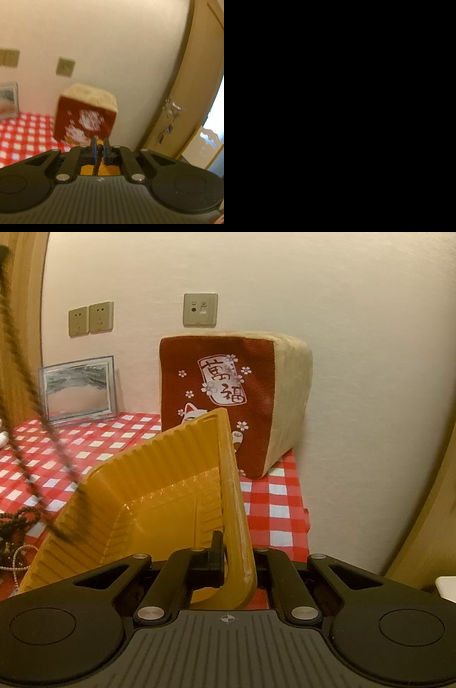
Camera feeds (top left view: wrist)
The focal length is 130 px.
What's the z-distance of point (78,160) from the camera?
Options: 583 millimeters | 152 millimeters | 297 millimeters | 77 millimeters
77 millimeters

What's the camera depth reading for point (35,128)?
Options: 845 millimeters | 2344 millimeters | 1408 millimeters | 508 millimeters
508 millimeters

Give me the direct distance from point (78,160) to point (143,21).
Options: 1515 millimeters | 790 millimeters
790 millimeters

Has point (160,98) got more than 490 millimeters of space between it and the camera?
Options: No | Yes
Yes

